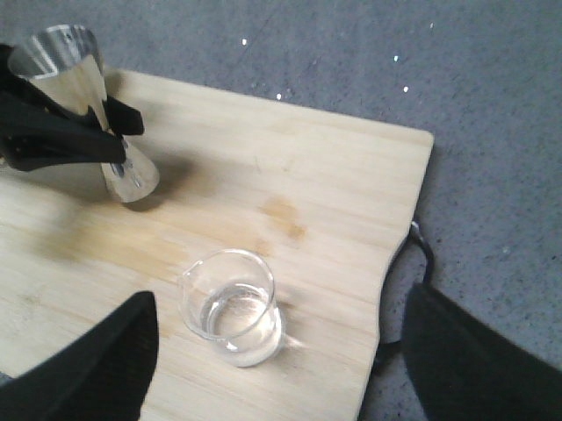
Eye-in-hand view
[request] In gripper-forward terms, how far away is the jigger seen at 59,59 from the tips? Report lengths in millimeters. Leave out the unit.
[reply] 162
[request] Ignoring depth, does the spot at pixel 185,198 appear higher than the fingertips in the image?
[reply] yes
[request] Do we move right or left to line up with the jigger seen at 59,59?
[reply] left
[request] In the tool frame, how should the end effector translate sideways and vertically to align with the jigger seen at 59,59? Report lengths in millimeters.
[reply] left by 126, up by 60
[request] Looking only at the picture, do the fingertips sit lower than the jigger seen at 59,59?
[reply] yes
